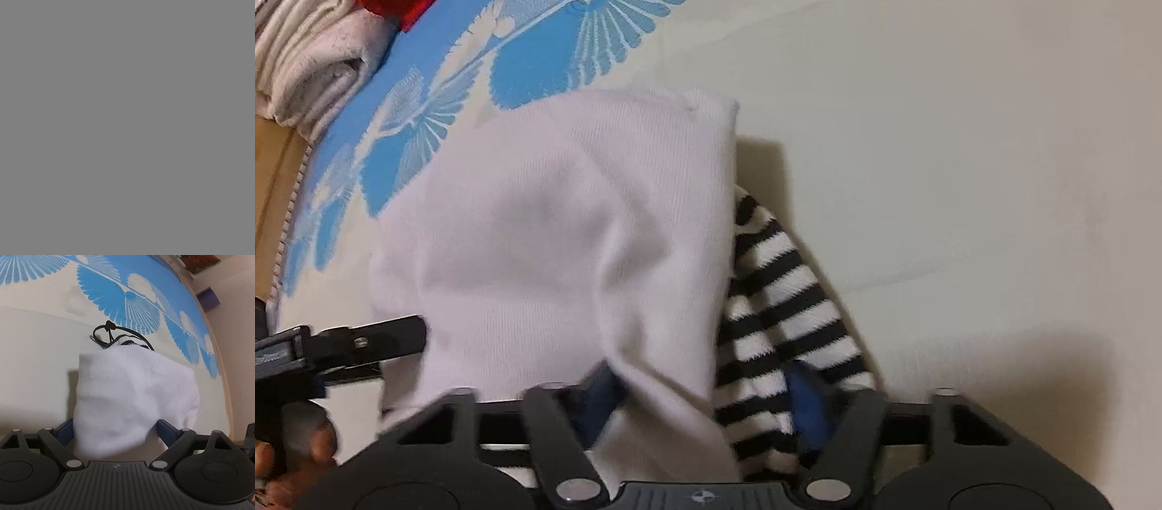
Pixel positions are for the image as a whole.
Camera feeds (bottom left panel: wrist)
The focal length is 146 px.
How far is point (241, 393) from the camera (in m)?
0.910
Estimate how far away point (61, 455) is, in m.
0.064
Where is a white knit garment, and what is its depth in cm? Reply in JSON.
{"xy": [133, 392], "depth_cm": 12.5}
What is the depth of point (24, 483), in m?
0.039
